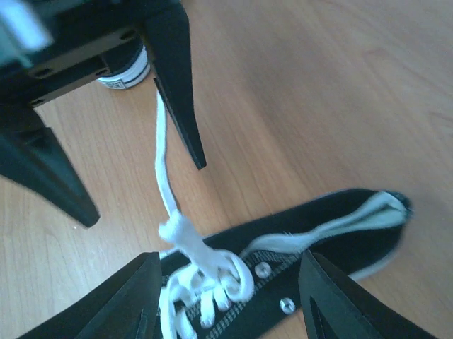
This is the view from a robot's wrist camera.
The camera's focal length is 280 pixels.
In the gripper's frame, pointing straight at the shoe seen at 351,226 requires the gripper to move down.
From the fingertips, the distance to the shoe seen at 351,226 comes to 11.7 centimeters.
